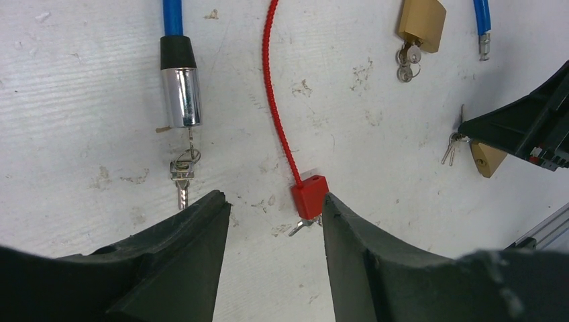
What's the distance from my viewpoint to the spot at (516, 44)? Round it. about 0.40 meters
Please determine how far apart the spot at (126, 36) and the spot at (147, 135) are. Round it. about 0.07 meters
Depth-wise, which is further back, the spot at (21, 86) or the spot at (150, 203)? the spot at (150, 203)
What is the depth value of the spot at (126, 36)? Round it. about 0.19 meters
